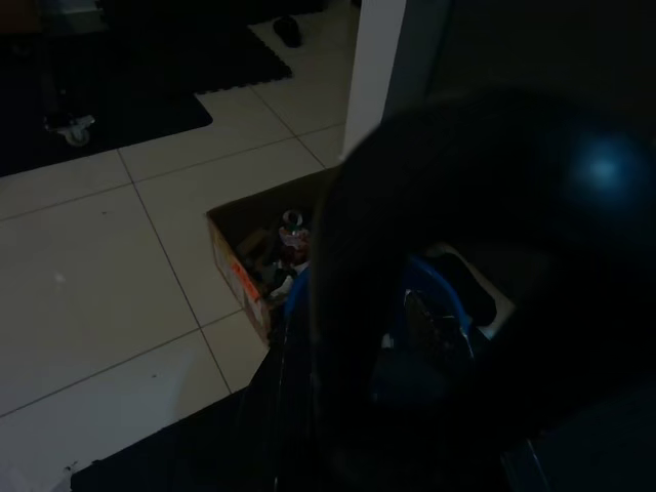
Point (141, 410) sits 78.9 centimetres from the camera.
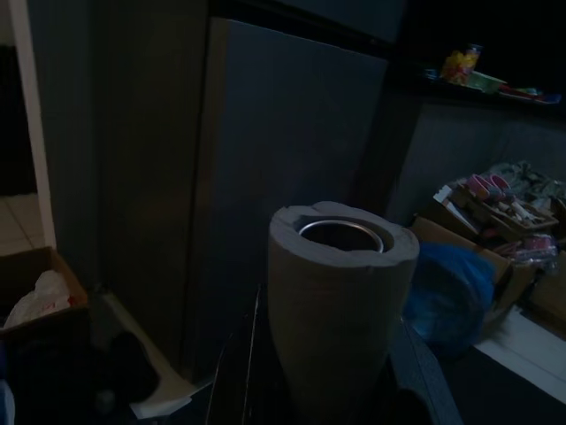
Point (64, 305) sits 89.9 centimetres from the camera.
